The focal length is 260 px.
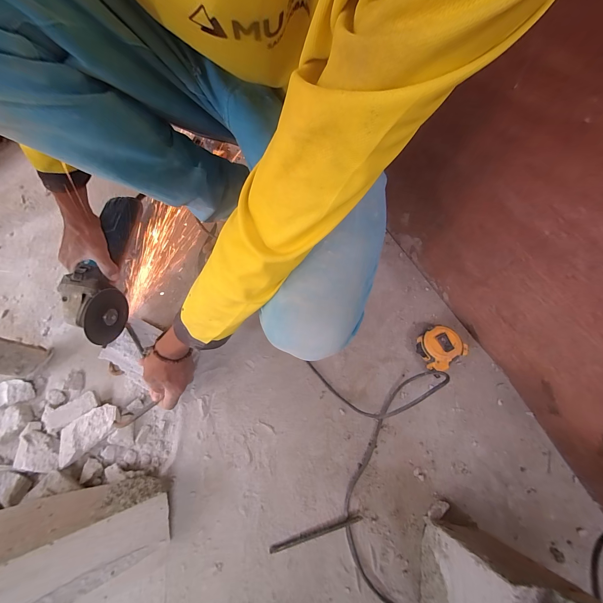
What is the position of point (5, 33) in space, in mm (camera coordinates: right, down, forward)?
(-194, -176, 171)

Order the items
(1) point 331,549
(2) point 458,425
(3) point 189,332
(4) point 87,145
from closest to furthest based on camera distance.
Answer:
1. (4) point 87,145
2. (3) point 189,332
3. (1) point 331,549
4. (2) point 458,425

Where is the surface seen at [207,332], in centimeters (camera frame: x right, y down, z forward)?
(-11.7, 3.8, 32.4)

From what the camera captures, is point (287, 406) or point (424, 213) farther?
point (424, 213)

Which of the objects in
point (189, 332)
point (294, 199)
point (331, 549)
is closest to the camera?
point (294, 199)

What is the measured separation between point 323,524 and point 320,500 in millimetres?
32

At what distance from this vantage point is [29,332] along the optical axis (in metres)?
0.53

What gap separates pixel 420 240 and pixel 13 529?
79.4 centimetres

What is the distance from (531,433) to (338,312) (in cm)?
49.4

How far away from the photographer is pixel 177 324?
0.35 metres

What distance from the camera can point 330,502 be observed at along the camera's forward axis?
1.416 ft

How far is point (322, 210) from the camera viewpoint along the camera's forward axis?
20.0 cm

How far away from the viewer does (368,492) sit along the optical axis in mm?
440

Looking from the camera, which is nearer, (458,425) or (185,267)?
(458,425)

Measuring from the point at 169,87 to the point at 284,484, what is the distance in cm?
57.2

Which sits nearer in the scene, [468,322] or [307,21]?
[307,21]

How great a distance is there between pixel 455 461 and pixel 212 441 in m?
0.43

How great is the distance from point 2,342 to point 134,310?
0.19 metres

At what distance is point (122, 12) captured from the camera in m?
0.22

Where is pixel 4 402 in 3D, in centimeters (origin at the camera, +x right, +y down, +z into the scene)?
(-54.1, 18.3, 47.4)

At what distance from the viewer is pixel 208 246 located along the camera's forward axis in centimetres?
58.4

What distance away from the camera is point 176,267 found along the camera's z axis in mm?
581

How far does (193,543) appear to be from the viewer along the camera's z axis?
1.359 ft
